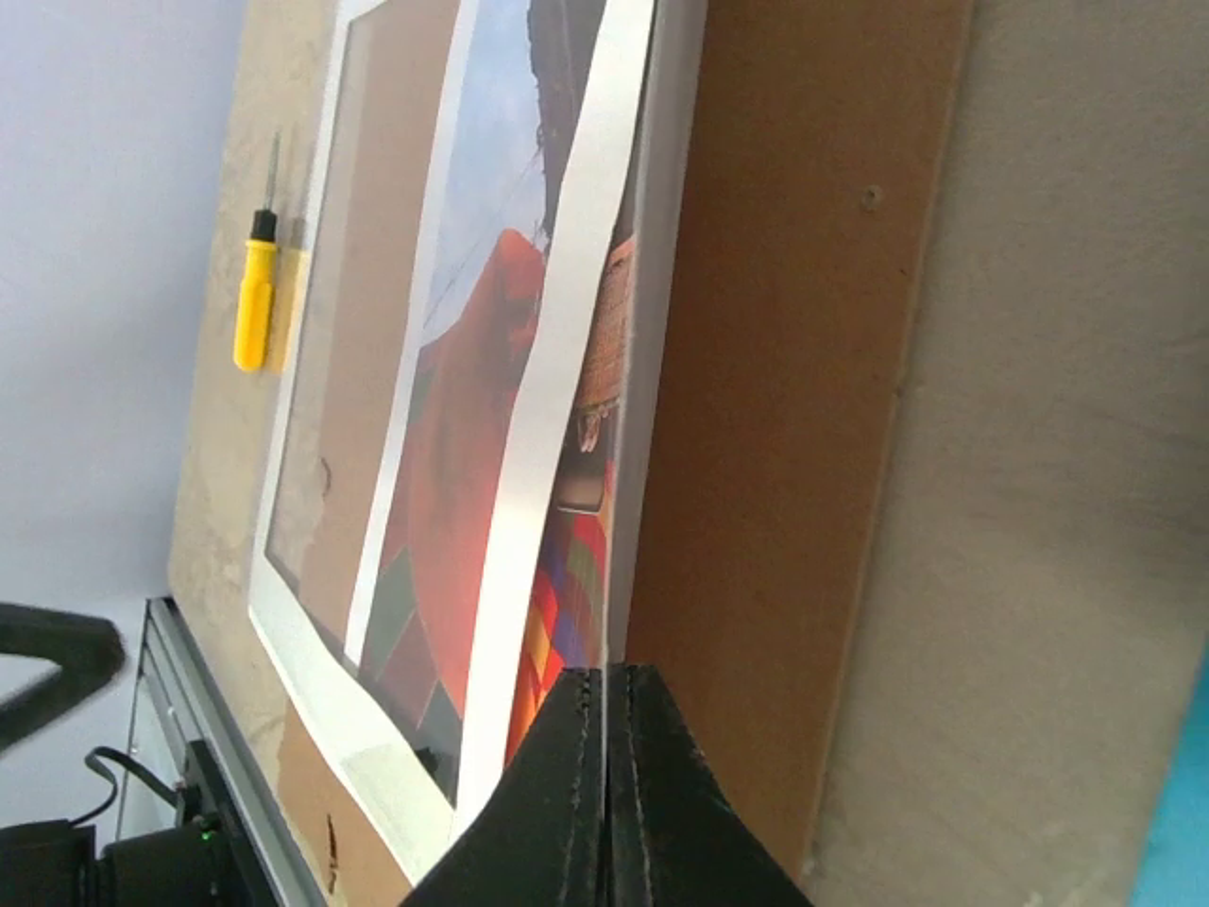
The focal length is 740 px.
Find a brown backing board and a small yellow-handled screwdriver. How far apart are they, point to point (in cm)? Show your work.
Brown backing board: at (824, 99), depth ≈ 17.2 cm
Small yellow-handled screwdriver: at (254, 316), depth ≈ 46.2 cm
Difference in the image plane ≈ 27.2 cm
Depth difference = 46.2 − 17.2 = 29.0 cm
Total distance = √(difference in the image plane² + depth difference²) = √(27.2² + 29.0²) = 39.8 cm
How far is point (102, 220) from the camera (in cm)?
58.9
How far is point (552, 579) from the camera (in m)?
0.215
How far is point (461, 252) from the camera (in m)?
0.283
